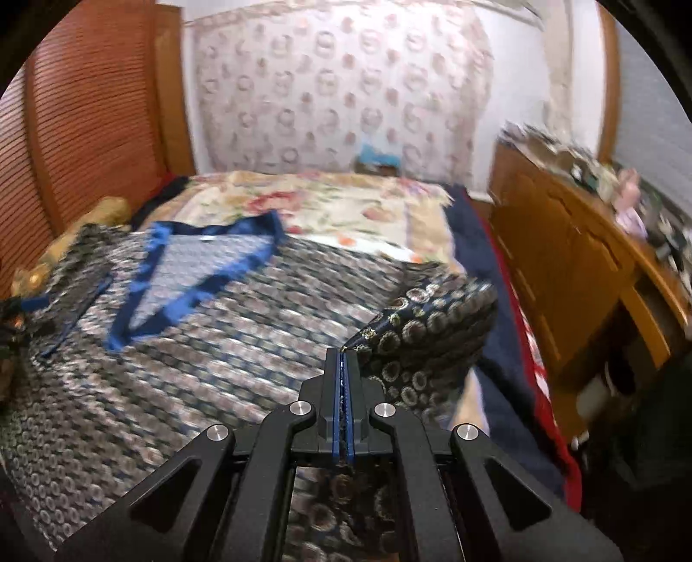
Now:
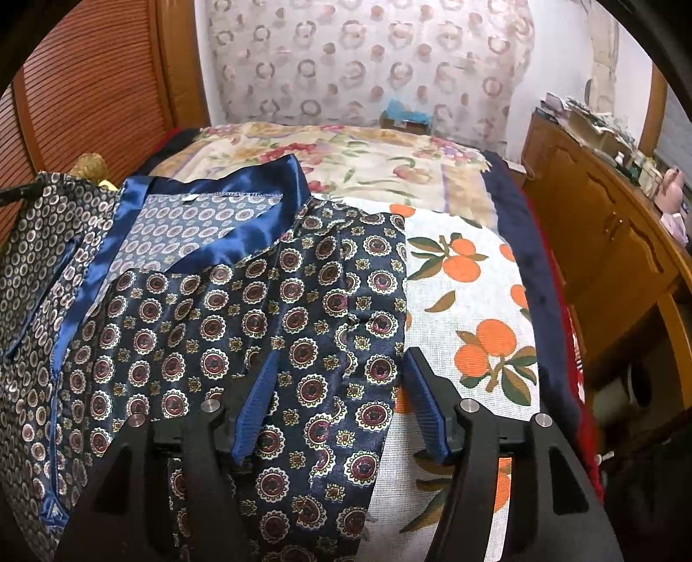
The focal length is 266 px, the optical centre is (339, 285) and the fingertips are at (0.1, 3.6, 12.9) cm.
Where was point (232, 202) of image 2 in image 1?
[239, 241]
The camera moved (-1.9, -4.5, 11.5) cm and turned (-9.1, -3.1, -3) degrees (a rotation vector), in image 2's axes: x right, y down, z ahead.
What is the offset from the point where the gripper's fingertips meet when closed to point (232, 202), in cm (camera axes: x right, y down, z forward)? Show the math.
Same point in image 1: (239, 241)
Lens distortion: small
Without the rotation = (239, 241) rotated by (9.1, 3.1, 3) degrees = (255, 192)
Shift in x = 255 - 232 = 23 px
Pixels from centre = 255 - 339 = -84 px
Depth = (focal length * move right - pixels from centre * move ahead) / shift = (266 * (-1.9) - (-84) * 11.5) / 23 = (-505.4 - (-966)) / 23 = 460.6 / 23 = 20.0 cm
Right of the camera ~ -8.9 cm
Down from the camera ~ -6.9 cm
Offset = (right, down, depth) - fingertips = (-8.9, -6.9, 20.0) - (0.1, 3.6, 12.9) = (-9.0, -10.5, 7.1) cm
Would closing now pinch that exact spot? no
